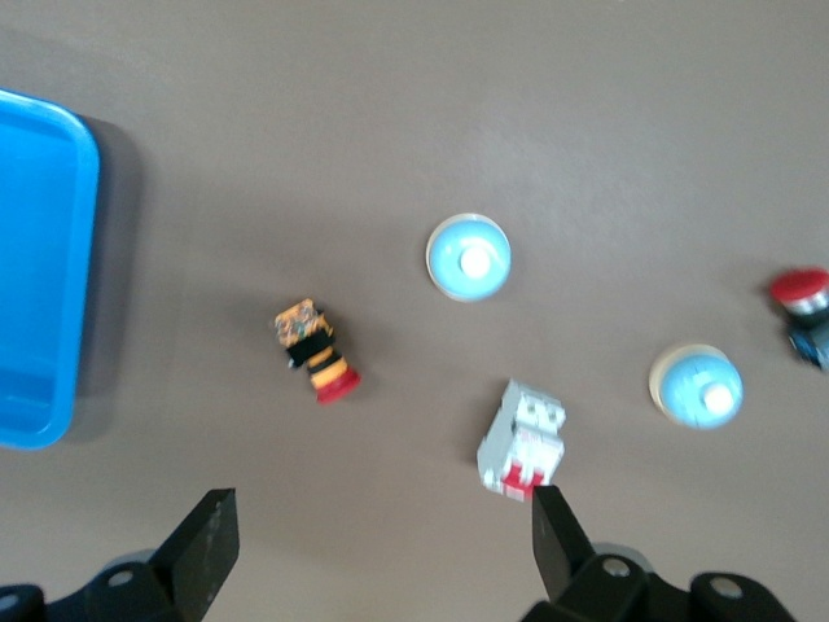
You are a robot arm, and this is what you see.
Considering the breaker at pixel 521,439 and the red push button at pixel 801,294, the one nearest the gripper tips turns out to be the breaker.
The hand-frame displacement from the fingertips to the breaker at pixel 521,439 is 3.4 inches right, 2.1 inches down and 7.3 inches forward.
